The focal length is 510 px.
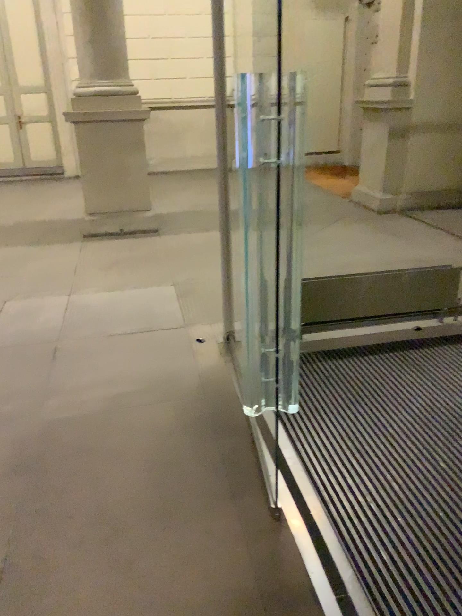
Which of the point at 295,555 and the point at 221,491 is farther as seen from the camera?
the point at 221,491

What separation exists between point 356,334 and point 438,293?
65 centimetres

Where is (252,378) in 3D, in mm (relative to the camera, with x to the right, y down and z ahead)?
(90, 304, 2027)

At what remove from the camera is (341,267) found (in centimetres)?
462

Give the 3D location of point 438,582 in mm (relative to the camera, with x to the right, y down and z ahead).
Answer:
(675, 913, 1656)

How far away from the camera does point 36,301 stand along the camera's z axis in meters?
4.07

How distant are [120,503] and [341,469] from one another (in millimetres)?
926

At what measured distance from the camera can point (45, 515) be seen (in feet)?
6.45

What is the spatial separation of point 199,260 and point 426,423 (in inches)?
116

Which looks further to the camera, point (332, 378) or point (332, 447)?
point (332, 378)

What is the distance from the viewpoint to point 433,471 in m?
2.13

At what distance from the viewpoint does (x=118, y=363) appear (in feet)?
10.1

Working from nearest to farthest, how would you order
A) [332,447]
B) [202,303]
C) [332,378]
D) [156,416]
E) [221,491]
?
[221,491] → [332,447] → [156,416] → [332,378] → [202,303]

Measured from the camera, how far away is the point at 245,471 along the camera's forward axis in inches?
85.4

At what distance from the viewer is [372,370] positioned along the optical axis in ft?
9.64

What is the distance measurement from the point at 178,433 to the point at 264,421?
16.4 inches

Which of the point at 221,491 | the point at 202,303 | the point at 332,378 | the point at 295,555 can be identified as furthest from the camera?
the point at 202,303

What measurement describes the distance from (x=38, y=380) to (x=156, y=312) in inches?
43.1

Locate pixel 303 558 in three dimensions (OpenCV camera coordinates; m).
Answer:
(0.25, 0.89, 1.76)

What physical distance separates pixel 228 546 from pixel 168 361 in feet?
4.71

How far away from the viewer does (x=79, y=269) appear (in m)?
4.74

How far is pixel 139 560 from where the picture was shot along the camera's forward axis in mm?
1765

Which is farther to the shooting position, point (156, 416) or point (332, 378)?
point (332, 378)
